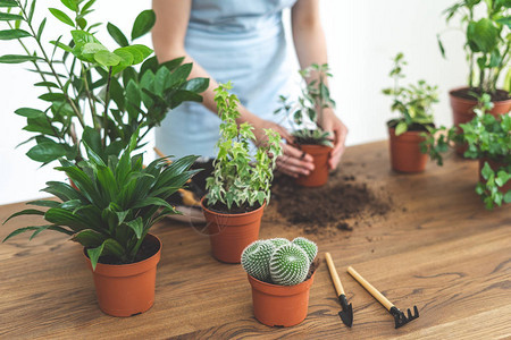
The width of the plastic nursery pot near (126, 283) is 0.13 m.
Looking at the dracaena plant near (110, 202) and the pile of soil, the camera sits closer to the dracaena plant.
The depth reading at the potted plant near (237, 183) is 1.41 m.
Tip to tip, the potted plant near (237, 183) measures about 0.31 m.
